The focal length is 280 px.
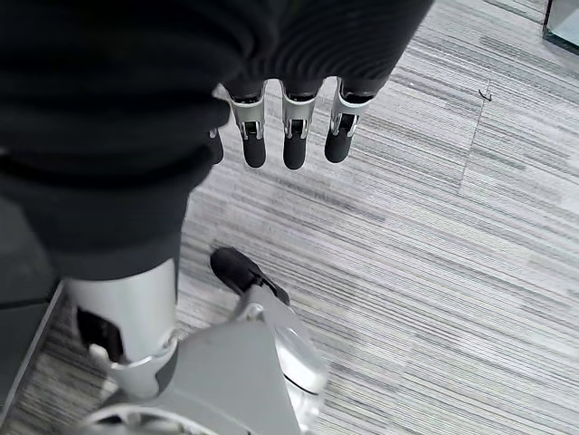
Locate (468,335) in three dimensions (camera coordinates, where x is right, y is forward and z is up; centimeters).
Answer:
(37.7, 55.6, -20.4)

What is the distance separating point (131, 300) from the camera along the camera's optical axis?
74 mm

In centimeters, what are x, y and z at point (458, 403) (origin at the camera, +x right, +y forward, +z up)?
(34.7, 53.7, -32.5)

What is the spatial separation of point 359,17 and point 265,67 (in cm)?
2.6

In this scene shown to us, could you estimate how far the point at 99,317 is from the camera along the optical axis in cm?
7.2

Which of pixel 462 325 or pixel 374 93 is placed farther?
pixel 462 325

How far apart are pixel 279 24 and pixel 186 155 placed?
0.03 metres

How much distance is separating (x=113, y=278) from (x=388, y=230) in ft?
1.93

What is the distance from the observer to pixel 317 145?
0.61 meters

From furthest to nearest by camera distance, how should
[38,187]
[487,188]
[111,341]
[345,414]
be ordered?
[487,188]
[345,414]
[111,341]
[38,187]

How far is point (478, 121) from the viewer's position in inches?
24.68

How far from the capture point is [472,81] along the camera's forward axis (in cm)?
64.2

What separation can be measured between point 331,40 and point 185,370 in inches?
4.96

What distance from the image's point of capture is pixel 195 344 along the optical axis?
5.62 inches

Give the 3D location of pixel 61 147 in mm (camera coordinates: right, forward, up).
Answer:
(-34, 46, 13)

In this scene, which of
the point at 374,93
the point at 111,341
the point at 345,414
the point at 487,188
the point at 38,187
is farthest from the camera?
the point at 487,188

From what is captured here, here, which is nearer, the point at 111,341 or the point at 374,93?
the point at 111,341

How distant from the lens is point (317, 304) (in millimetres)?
564

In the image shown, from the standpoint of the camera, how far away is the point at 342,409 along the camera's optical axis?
1.762ft

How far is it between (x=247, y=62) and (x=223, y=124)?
0.02 meters

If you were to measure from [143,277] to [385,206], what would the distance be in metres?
0.59

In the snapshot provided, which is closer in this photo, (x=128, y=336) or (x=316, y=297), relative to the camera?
(x=128, y=336)

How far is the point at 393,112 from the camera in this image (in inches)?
24.73
